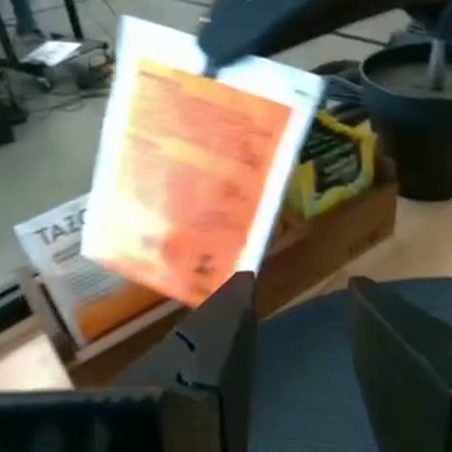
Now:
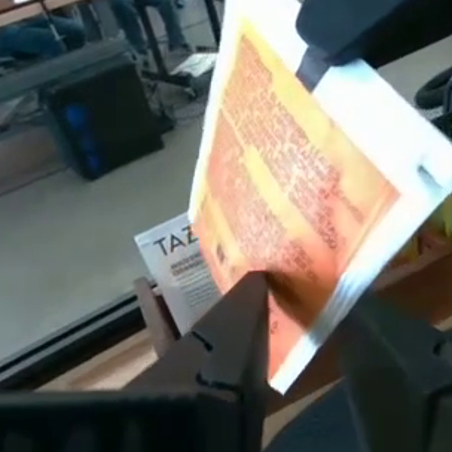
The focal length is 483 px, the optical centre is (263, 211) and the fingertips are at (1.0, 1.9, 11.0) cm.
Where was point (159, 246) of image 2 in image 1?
[41, 235]
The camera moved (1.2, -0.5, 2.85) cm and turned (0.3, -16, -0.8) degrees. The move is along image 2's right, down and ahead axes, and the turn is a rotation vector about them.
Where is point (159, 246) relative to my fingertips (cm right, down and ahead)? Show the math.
In image 1: (41, 235)
Lens distortion: small
With the camera's turn undone = (41, 235) rotated by (-0.3, 16, 0.8) degrees = (189, 234)
Disparity in x = 189 - 159 = 30 px
Pixels from centre = 189 - 263 = -74 px
Depth = (focal length * move right - pixels from centre * move ahead) / disparity = (483 * 1.2 - (-74) * 2.85) / 30 = (579.6 - (-210.9)) / 30 = 790.5 / 30 = 26.4 cm
Right of the camera = (x - centre x) * depth / focal length = (159 - 263) * 26.4 / 483 = -5.7 cm
Down from the camera = (y - centre y) * depth / focal length = (246 - 211) * 26.4 / 483 = 1.9 cm
Offset = (right, down, depth) - fingertips = (-5.7, 1.9, 26.4) - (1.0, 1.9, 11.0) = (-6.7, 0.0, 15.4) cm
Between the fingers? no
